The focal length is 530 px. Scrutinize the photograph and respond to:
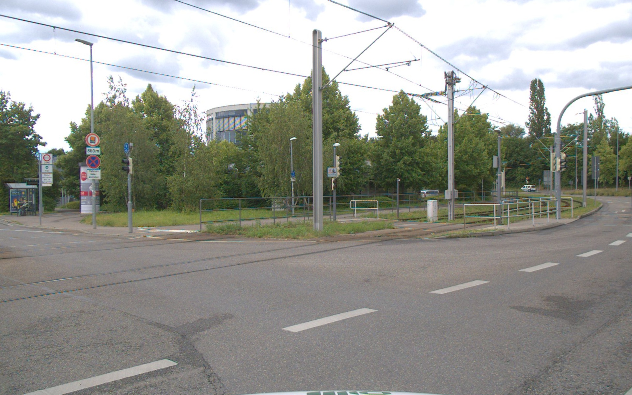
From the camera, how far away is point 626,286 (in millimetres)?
8590

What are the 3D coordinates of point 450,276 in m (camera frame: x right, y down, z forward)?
(2.39, 1.45, 9.84)

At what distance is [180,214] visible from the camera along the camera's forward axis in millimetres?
32240

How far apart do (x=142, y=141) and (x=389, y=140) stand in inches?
977

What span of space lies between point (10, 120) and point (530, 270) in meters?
56.6

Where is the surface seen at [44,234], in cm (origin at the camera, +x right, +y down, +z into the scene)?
(-1197, 166, 2299)

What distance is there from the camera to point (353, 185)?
161 feet

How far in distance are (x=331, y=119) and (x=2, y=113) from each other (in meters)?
32.4

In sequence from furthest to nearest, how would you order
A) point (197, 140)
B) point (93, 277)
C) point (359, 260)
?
point (197, 140) > point (359, 260) > point (93, 277)

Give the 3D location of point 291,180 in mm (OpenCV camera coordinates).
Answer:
(-1971, -852, 35483)

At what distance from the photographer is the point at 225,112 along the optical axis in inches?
2726

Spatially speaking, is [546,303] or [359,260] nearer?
[546,303]

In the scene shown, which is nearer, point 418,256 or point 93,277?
point 93,277

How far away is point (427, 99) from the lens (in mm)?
32517

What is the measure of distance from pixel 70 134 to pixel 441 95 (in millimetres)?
47245

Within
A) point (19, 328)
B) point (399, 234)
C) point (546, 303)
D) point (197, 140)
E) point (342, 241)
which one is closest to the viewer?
point (19, 328)

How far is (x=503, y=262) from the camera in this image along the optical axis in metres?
11.6

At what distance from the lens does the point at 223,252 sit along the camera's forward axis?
48.4 feet

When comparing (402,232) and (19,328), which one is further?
(402,232)

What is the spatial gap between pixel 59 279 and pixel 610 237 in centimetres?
1557

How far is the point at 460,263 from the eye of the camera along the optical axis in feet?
38.0

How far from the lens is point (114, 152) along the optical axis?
132 ft

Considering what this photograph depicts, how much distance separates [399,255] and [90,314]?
7838mm
